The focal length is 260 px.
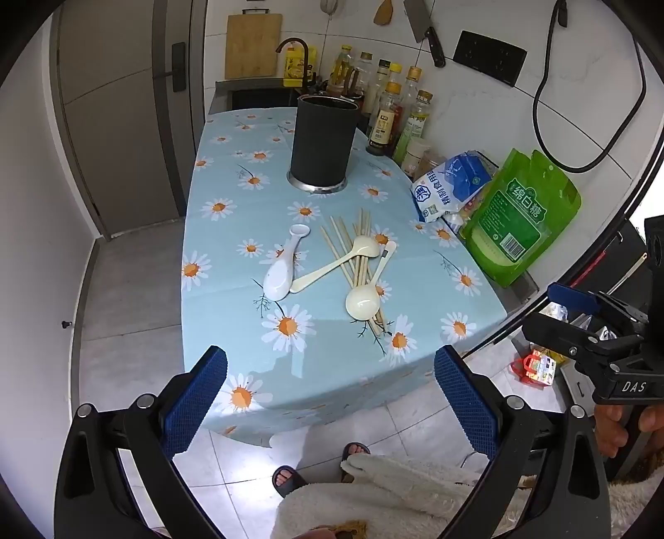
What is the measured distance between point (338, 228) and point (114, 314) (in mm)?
1432

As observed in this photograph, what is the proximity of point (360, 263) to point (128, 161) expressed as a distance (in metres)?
1.53

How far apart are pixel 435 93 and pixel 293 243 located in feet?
1.65

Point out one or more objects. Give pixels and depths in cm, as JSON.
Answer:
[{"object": "white spoon", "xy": [282, 265], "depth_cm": 31.0}, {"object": "blue-and-white bag", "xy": [447, 187], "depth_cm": 44.3}, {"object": "table", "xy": [232, 174], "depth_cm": 45.3}, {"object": "matte black holder", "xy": [322, 141], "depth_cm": 37.6}, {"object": "bright green bag", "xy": [520, 216], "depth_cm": 32.7}]

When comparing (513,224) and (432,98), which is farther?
(432,98)

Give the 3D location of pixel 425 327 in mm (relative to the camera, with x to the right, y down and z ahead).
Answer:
(121, 66, 317)

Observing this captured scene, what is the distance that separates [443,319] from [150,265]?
5.214 feet

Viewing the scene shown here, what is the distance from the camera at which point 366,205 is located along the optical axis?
17.83 inches

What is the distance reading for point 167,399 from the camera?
0.212ft

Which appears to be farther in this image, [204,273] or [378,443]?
[378,443]

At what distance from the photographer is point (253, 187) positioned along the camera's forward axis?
43.6cm

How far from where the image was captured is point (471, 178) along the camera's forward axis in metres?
0.39

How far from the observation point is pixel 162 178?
1210 mm

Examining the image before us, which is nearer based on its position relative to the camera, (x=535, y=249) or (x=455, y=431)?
(x=535, y=249)

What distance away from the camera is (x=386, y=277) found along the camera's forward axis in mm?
357

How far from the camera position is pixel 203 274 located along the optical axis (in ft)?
1.01

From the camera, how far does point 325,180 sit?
44.2 centimetres

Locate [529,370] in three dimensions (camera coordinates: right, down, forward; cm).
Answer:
(117.4, 56.1, 112.4)
